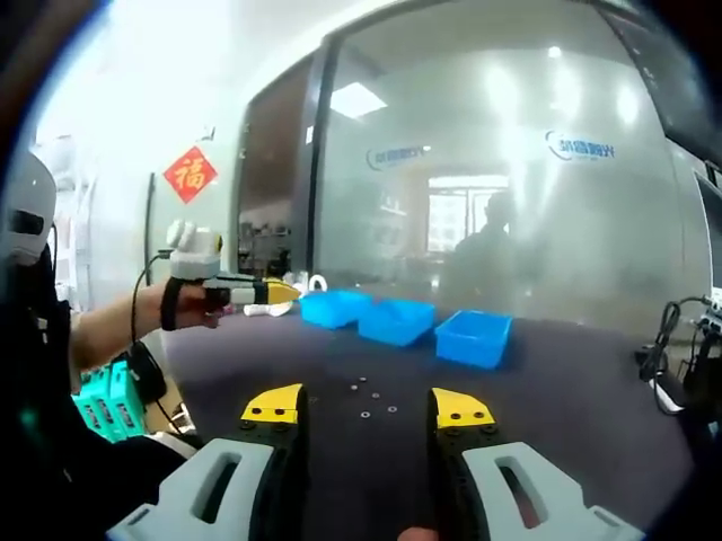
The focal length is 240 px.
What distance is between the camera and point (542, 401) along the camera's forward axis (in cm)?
22.1

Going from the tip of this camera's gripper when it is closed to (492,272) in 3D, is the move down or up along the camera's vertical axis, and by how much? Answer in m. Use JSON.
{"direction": "up", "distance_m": 0.074}

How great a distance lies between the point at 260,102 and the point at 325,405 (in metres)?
2.096

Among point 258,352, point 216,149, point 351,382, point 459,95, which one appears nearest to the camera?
point 351,382

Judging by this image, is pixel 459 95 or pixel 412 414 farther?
pixel 459 95

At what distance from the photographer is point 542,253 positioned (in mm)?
548

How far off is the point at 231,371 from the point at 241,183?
172.2 cm

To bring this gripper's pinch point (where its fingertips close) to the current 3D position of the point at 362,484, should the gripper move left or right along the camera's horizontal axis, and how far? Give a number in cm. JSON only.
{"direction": "left", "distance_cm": 1.9}

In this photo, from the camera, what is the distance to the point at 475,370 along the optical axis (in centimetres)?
33.3

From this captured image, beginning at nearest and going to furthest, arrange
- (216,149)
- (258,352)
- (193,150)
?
(258,352)
(193,150)
(216,149)

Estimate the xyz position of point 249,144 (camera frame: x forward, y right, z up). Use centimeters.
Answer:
(146.2, -94.8, 103.6)

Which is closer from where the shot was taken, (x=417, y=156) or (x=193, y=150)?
(x=417, y=156)

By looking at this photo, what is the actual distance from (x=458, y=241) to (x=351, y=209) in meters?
0.443

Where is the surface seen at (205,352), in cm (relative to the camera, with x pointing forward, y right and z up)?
(33.9, -29.9, -13.2)

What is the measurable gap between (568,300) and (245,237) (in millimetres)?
1875

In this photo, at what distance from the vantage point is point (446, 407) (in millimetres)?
84

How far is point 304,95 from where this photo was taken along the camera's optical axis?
1.100m

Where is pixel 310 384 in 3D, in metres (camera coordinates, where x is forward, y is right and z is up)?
(0.293, -0.083, -0.143)

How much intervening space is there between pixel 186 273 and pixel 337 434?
25.1 centimetres

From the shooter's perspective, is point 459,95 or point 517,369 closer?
point 517,369

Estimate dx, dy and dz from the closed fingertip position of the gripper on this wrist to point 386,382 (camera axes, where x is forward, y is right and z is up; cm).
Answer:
(18.0, 0.8, -8.8)

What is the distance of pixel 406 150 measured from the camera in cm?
75.1

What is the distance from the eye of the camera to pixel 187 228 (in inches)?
8.56

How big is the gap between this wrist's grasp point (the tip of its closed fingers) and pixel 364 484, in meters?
0.111

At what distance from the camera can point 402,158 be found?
30.16 inches

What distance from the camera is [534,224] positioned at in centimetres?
55.2

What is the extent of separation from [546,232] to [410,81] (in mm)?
743
